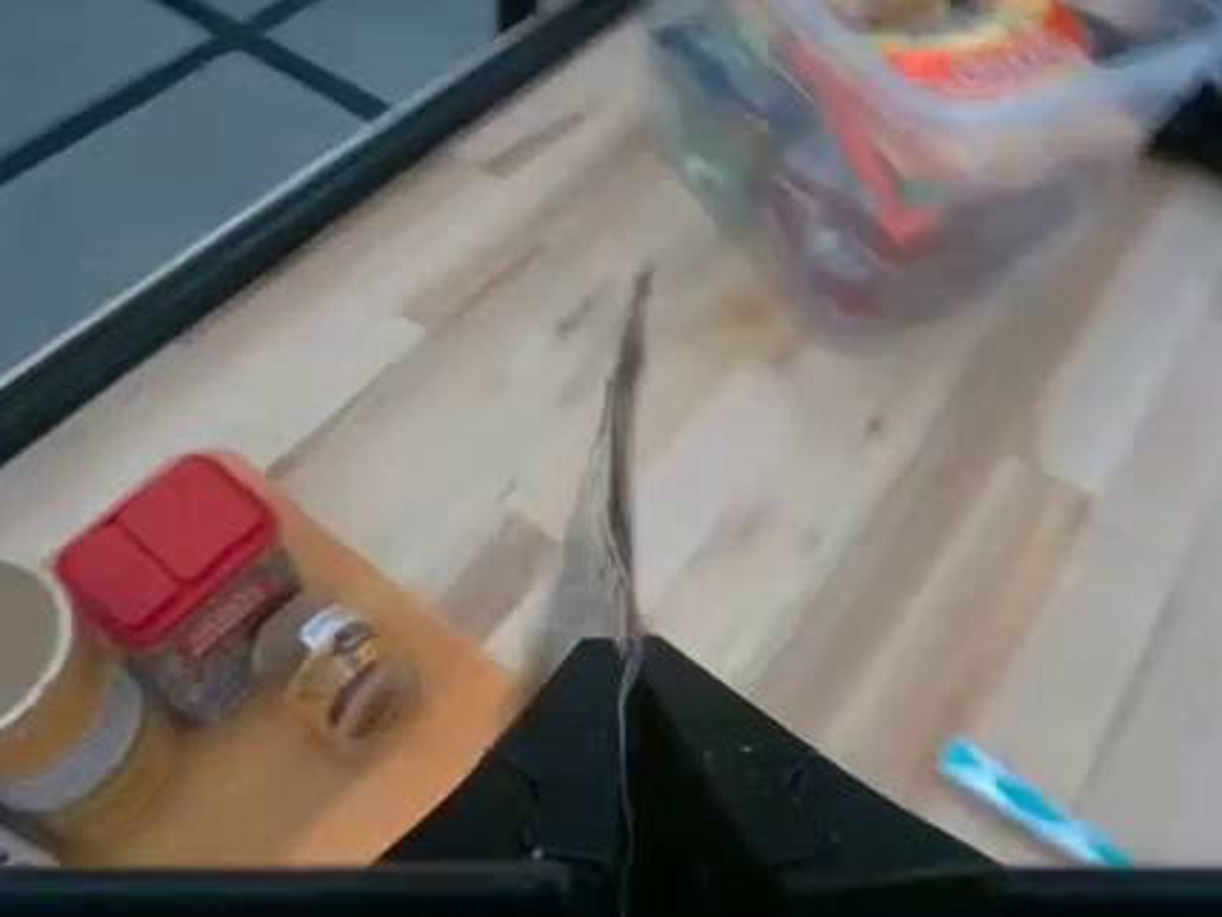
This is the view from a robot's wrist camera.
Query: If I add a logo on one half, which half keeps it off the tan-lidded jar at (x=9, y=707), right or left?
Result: right
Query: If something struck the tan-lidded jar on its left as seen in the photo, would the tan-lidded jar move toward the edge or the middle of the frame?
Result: the middle
